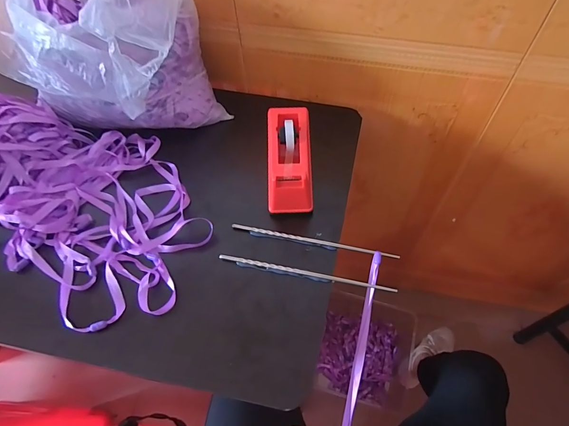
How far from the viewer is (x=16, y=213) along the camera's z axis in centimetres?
45.2

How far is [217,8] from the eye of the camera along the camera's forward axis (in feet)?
1.859

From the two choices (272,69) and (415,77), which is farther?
(272,69)

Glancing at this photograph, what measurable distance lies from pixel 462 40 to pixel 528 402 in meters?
1.153

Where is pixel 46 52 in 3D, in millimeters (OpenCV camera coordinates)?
(-303, -204, 467)

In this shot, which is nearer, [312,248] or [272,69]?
[312,248]

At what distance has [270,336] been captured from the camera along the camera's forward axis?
1.181 ft

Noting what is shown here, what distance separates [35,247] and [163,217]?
159mm

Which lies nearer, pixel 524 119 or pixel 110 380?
pixel 524 119

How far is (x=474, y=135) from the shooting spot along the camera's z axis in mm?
612

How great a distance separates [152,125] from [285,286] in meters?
0.349

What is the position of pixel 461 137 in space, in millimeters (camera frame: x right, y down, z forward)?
(346, -145, 623)

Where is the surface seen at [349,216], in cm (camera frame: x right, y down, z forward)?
(18.5, 1.4, 89.9)

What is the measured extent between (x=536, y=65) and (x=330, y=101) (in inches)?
13.09

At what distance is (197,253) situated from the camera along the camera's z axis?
1.420ft

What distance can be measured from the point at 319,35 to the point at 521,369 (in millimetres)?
1207

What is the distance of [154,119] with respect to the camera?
0.541 m

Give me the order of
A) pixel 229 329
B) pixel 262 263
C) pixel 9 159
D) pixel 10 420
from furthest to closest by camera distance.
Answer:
pixel 10 420
pixel 9 159
pixel 262 263
pixel 229 329

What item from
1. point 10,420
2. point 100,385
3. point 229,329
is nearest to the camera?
point 229,329

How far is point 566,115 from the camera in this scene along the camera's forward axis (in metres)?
0.529

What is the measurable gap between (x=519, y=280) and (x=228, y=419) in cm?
99.6

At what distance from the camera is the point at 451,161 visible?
68.3cm

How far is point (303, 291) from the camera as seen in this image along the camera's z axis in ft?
1.266
